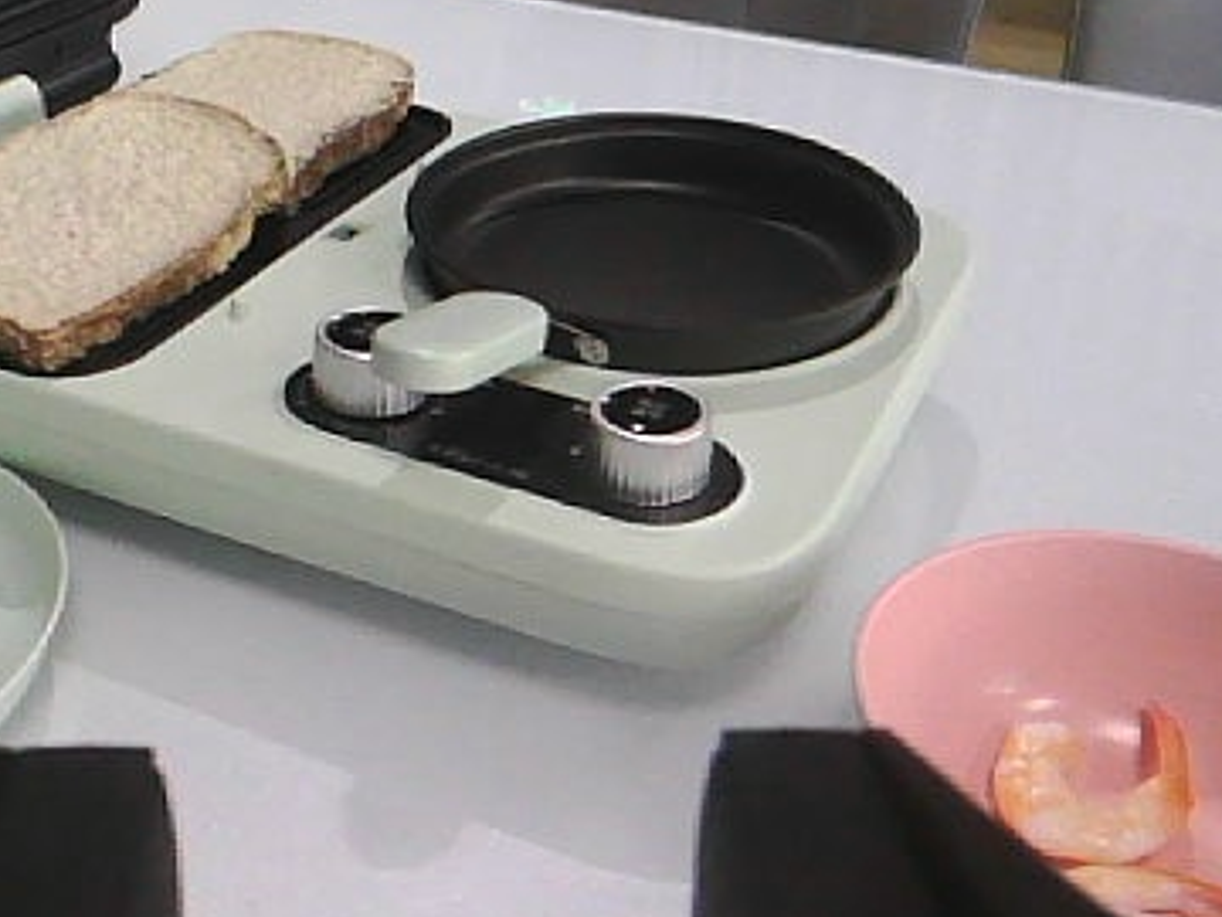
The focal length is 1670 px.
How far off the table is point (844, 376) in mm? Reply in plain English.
Point (844, 376) is 60mm above the table.
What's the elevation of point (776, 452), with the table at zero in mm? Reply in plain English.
Measured up from the table, point (776, 452) is at 59mm.
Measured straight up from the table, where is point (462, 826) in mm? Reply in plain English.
Point (462, 826) is 0mm above the table.
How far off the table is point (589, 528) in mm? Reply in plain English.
Measured up from the table, point (589, 528) is at 59mm.
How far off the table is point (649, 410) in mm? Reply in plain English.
Measured up from the table, point (649, 410) is at 79mm.
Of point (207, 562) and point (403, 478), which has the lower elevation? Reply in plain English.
Of point (207, 562) and point (403, 478), point (207, 562) is lower.
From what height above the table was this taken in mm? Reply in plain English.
The camera is 302mm above the table.
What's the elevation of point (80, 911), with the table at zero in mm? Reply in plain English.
Point (80, 911) is 231mm above the table.
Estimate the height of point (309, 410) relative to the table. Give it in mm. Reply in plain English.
Measured up from the table, point (309, 410) is at 61mm.
